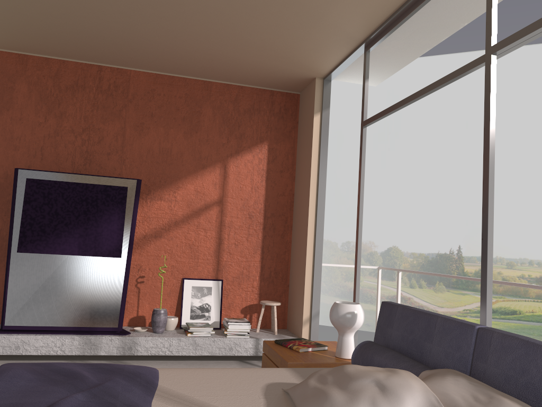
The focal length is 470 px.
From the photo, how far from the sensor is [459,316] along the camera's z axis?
1985cm

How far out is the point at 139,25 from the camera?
14.0 ft

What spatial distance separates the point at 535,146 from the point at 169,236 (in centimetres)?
1867

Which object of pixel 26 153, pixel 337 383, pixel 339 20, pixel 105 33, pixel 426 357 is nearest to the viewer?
pixel 337 383

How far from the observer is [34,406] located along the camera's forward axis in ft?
5.56

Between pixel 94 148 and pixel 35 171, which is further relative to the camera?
pixel 94 148

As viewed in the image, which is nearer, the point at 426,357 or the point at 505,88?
the point at 426,357

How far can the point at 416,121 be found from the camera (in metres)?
21.5

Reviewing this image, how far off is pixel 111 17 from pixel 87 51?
37.8 inches

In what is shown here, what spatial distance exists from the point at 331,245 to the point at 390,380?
69.1 ft

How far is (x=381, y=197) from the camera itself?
21.8 metres

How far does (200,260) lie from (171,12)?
2.68m

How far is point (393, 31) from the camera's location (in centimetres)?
391

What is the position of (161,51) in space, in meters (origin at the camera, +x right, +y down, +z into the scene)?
(-1.13, -1.56, 4.82)

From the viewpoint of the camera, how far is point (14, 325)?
4.43m

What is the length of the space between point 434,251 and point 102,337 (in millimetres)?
18300

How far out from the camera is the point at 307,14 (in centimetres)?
387

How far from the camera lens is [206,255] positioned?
5.41 meters

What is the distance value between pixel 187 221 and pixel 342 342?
289 centimetres

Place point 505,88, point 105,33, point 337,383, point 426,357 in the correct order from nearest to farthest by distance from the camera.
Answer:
point 337,383
point 426,357
point 105,33
point 505,88

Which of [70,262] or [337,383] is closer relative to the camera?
[337,383]

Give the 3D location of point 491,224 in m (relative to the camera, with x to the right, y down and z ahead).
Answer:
(1.19, 0.11, 2.54)

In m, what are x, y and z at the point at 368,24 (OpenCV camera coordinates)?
(0.83, -1.52, 3.99)
